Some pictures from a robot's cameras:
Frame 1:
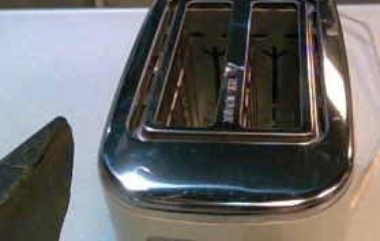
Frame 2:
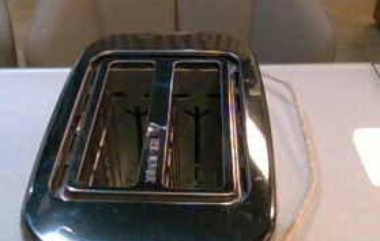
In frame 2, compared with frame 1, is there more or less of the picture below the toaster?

Less.

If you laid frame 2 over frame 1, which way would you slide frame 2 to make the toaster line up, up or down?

Up.

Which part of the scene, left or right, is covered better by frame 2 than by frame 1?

Right.

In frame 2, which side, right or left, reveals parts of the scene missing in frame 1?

Right.

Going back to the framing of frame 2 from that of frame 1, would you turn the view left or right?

Right.

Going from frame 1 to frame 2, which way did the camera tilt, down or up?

Up.

